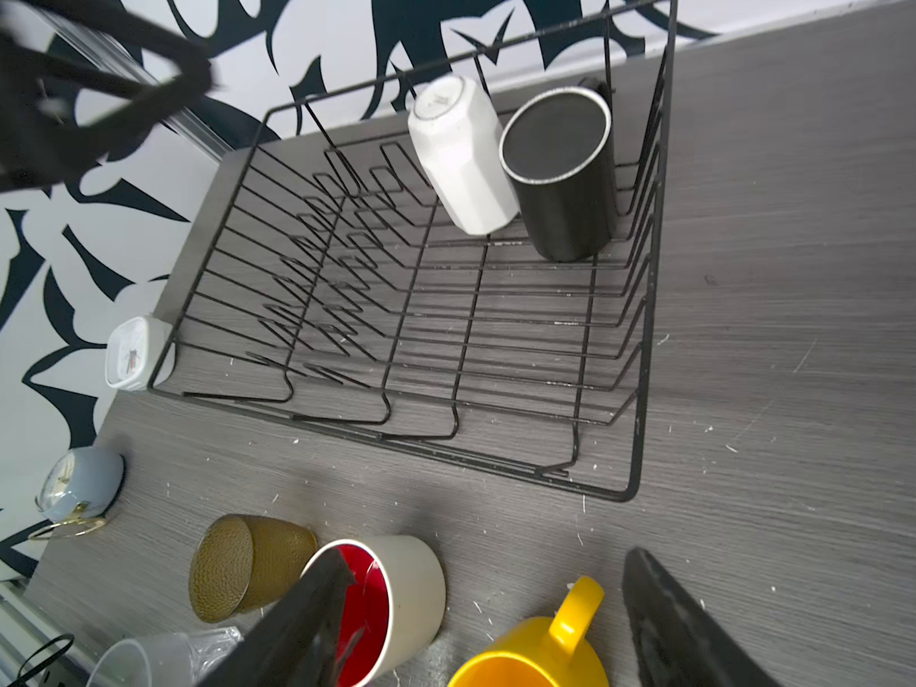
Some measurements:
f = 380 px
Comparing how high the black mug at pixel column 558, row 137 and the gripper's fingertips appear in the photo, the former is higher.
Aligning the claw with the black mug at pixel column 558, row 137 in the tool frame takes 2.2 in right and 3.5 in up.
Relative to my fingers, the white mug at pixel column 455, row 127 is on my left.
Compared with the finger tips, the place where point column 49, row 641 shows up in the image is lower.
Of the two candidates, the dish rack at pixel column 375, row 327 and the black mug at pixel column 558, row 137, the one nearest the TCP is the black mug.
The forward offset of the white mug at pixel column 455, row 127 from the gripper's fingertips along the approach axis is 11.2 in.
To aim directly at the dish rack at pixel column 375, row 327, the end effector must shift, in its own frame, down.
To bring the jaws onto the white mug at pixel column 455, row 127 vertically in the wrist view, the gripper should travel 3.8 in up.
